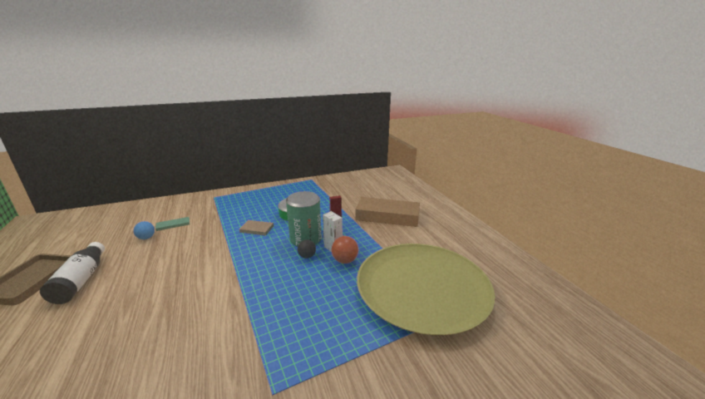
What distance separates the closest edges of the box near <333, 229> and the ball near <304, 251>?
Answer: Approximately 3 cm.
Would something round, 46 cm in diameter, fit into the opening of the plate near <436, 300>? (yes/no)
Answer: No.
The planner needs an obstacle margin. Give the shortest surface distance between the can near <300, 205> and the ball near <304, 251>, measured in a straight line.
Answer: Approximately 1 cm.
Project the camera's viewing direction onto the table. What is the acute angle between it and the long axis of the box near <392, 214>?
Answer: Approximately 78 deg.
